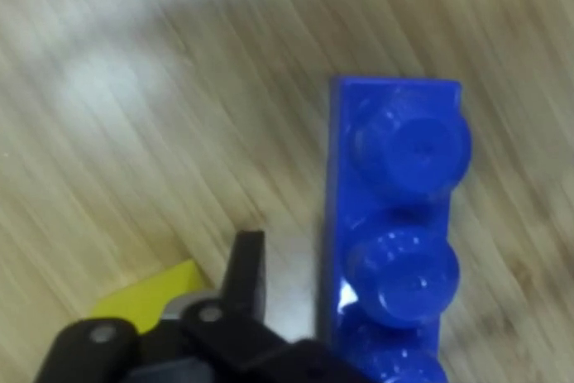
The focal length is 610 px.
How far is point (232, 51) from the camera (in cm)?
16.1
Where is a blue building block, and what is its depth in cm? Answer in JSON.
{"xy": [399, 138], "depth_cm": 13.5}
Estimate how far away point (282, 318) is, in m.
0.178
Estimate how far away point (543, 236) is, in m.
0.185
